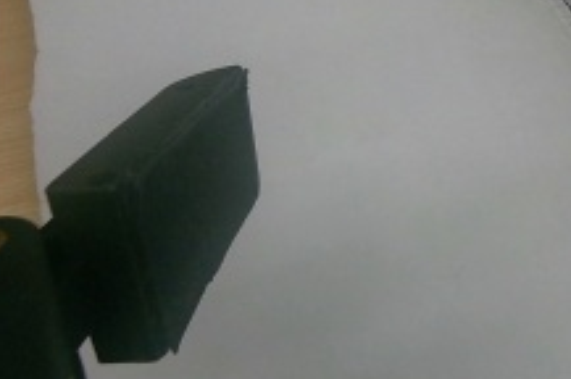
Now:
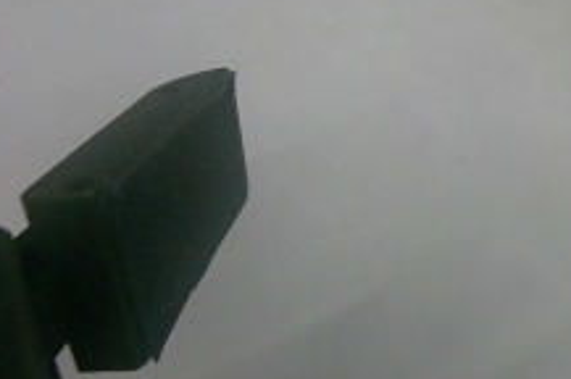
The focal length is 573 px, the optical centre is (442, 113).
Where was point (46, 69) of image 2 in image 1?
hidden
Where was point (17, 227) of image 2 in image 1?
hidden
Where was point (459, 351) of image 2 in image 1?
out of view
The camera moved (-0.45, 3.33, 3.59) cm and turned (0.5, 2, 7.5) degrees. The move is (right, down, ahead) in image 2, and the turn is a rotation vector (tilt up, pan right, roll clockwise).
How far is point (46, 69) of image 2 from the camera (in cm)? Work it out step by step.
In image 1: hidden, so can't triangulate
Estimated depth ≈ 15.5 cm
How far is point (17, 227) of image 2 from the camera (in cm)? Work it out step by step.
In image 1: hidden, so can't triangulate
Estimated depth ≈ 12.5 cm
